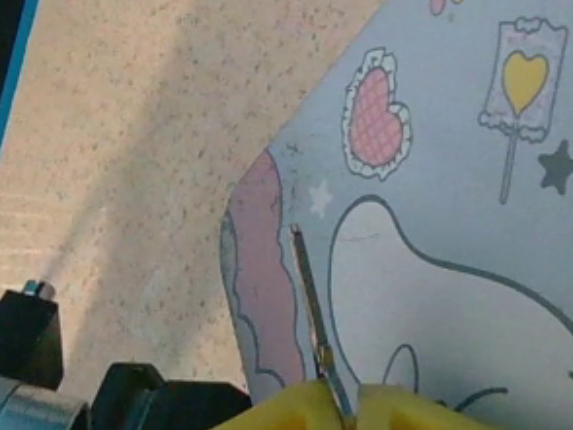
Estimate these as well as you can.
<question>Does the spot at (96, 10) lie beyond 200 mm of the camera? Reply YES or NO.</question>
<answer>YES.</answer>
<question>Give me the depth of the spot at (104, 314). Roughly is fine. Answer in a sentence.</question>
<answer>It's roughly 391 mm from the lens.</answer>
<question>Tell me the distance from the camera to the spot at (76, 6). Roughly is fine. Answer in a sentence.</question>
<answer>The spot at (76, 6) sits about 484 mm away.</answer>
<question>Tell me how much more distant the spot at (8, 240) is than the spot at (166, 349). Roughly is fine. Answer in a sentence.</question>
<answer>The spot at (8, 240) sits 221 mm further back.</answer>
<question>Is the distance from the camera to the spot at (82, 281) smaller than the distance from the camera to the spot at (188, 26)? Reply YES or NO.</question>
<answer>NO.</answer>
<question>The spot at (8, 240) and the spot at (166, 349): distance? Roughly is fine. Tell me briefly.</question>
<answer>~266 mm</answer>
